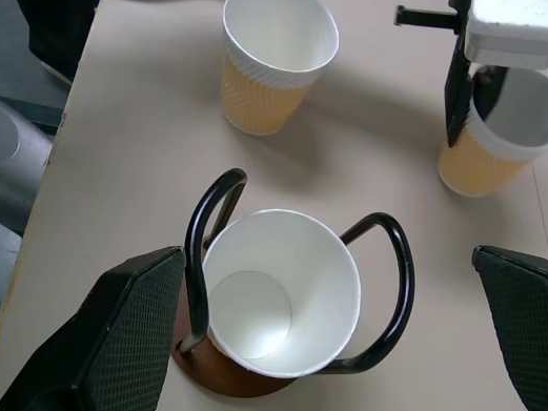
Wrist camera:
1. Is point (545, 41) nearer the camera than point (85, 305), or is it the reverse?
Point (85, 305)
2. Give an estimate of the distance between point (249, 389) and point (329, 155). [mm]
Approx. 183mm
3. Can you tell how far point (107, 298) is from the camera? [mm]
Approx. 72mm
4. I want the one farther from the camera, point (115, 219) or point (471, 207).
Point (471, 207)
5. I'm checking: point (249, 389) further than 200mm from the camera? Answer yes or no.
Yes
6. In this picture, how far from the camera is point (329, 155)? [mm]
Approx. 333mm
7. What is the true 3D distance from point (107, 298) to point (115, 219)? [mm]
Approx. 212mm
